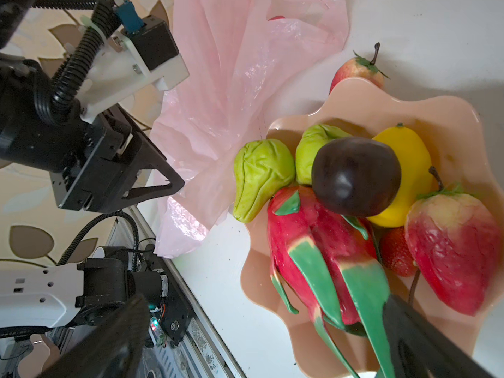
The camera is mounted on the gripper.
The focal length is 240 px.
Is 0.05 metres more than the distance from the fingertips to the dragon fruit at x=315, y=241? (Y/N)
N.
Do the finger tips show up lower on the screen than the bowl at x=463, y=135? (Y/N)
Y.
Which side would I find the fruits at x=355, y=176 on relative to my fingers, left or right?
In the photo, the fruits at x=355, y=176 are found to the right of the gripper.
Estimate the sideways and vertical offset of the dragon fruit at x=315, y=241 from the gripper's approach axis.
The alignment correction needed for the dragon fruit at x=315, y=241 in the tool frame is 0.042 metres right and 0.042 metres down.
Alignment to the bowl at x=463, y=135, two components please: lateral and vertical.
You point straight at the bowl at x=463, y=135 after moving 0.152 metres right and 0.031 metres up.
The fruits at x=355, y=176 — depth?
From the lens, the fruits at x=355, y=176 are about 0.162 metres away.
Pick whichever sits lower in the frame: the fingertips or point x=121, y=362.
Point x=121, y=362 is lower in the frame.
